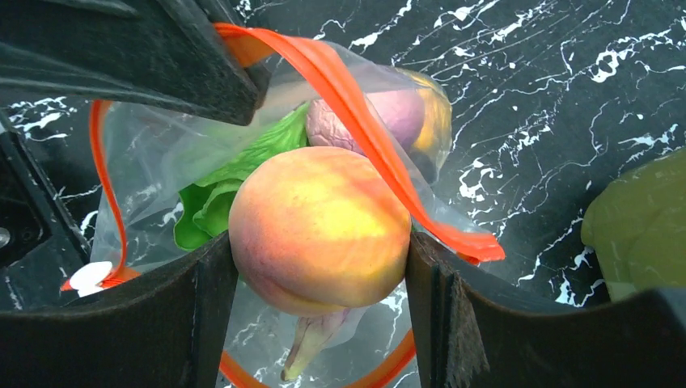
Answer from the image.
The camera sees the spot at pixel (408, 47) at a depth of 37 cm.
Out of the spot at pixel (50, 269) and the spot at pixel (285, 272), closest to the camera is the spot at pixel (285, 272).
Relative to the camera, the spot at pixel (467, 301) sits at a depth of 8 cm.
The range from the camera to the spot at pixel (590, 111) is 35 cm.
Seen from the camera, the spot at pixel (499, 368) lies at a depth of 7 cm.
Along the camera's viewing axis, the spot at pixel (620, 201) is 27 cm out.
